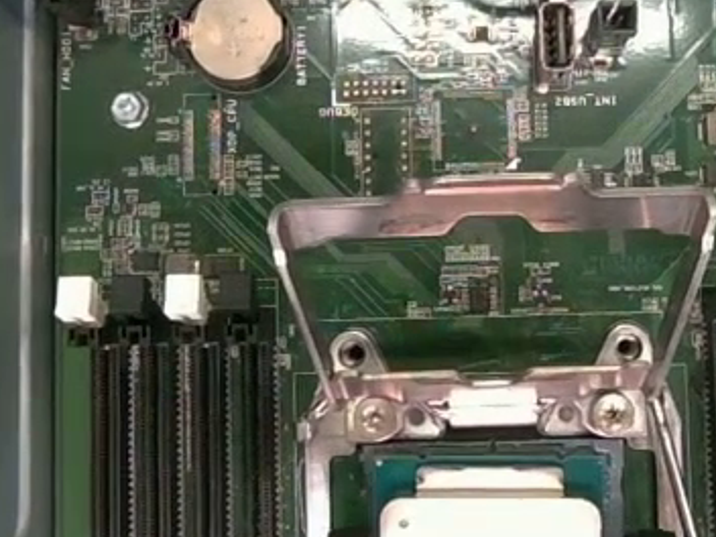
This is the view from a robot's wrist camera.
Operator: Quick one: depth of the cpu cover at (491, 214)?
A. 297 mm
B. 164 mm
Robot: B
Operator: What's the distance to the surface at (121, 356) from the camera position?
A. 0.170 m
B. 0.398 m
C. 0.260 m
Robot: A
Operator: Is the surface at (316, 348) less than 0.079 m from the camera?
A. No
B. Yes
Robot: A
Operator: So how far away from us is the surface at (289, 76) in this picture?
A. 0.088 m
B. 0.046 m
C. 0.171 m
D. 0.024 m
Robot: C
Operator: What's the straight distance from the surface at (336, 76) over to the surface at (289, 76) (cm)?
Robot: 1.0 cm
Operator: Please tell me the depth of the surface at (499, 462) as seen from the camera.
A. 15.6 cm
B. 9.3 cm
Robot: A
